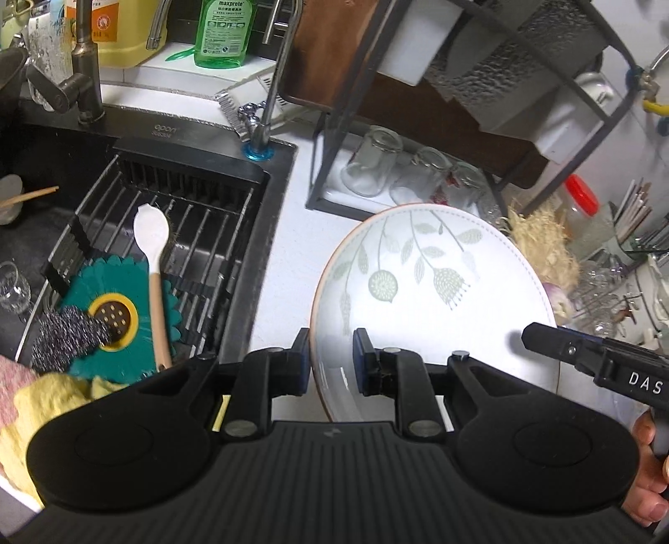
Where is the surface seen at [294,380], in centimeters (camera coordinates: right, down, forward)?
(-1.3, 3.9, 9.9)

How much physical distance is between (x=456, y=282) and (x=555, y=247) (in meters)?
0.27

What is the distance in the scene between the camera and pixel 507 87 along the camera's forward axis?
24.3 cm

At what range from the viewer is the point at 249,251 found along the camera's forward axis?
330mm

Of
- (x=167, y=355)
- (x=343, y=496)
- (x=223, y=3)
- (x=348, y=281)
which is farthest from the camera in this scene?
(x=223, y=3)

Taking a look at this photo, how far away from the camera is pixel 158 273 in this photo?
0.34m

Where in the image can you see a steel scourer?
(62, 334)

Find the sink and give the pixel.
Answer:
[54, 226]

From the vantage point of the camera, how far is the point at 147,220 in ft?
1.14

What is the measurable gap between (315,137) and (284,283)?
0.26 m

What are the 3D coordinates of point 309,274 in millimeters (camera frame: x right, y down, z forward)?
(-26, 13, 339)

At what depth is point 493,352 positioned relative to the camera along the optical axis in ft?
0.64

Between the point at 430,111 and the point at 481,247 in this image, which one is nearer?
the point at 481,247

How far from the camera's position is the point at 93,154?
1.139ft

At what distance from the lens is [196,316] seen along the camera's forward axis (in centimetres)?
35.0

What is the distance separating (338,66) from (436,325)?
318 millimetres

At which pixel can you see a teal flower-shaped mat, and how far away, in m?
(125, 330), 0.303 m

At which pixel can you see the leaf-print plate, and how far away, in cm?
[430, 293], 20.5 cm

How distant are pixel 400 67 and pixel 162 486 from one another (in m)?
0.31

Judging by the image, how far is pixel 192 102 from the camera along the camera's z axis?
1.418 feet

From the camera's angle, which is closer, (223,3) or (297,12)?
(297,12)
